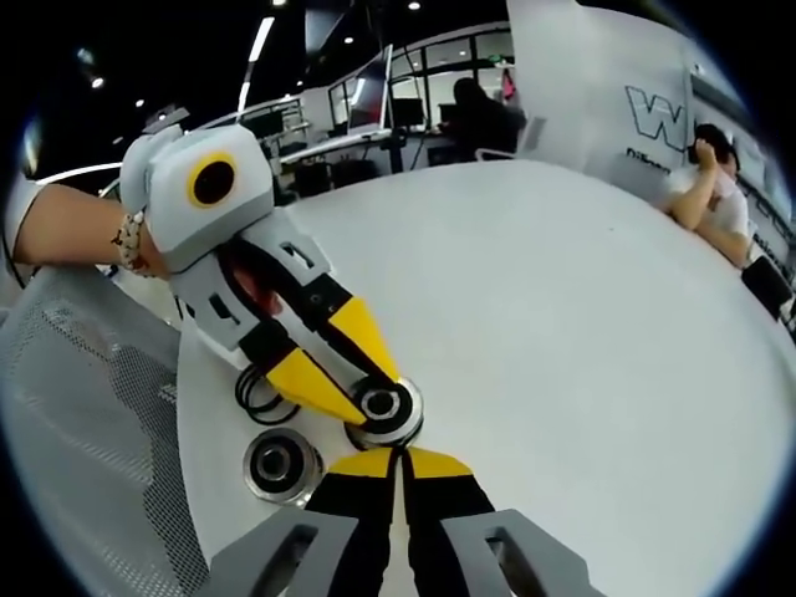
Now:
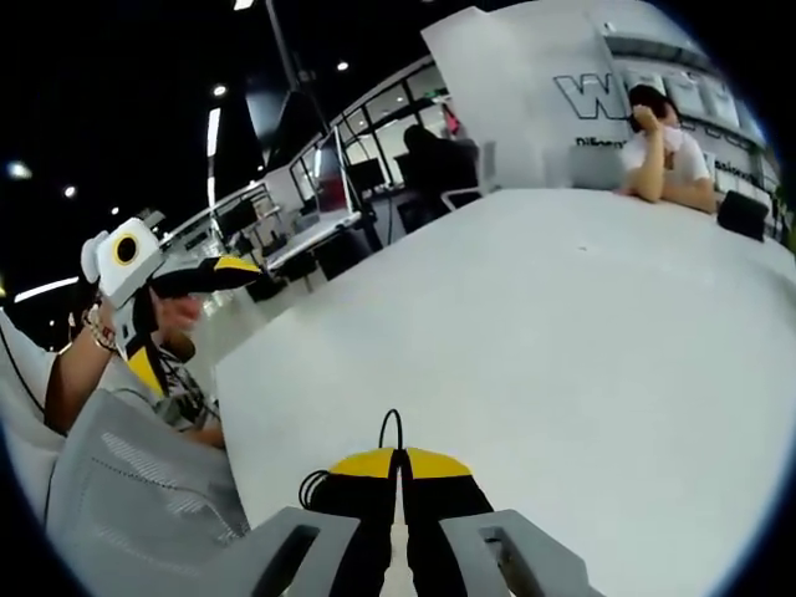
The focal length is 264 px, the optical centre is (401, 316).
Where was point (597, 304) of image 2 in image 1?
[618, 284]
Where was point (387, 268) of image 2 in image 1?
[405, 193]
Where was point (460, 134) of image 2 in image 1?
[513, 101]
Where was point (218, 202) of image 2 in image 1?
[247, 108]
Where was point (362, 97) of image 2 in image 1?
[425, 40]
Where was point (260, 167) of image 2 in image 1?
[300, 82]
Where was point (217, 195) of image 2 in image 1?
[247, 101]
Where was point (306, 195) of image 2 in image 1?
[338, 119]
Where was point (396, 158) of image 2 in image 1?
[440, 105]
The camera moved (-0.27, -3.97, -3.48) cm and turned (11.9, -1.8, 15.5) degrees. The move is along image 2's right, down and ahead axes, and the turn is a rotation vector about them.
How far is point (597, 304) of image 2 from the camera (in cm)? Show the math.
Same point in image 1: (618, 284)
Lens distortion: too large to triangulate
Estimated depth ≈ 25.4 cm
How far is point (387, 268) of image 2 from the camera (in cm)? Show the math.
Same point in image 1: (405, 193)
Lens distortion: too large to triangulate
Estimated depth ≈ 55.8 cm
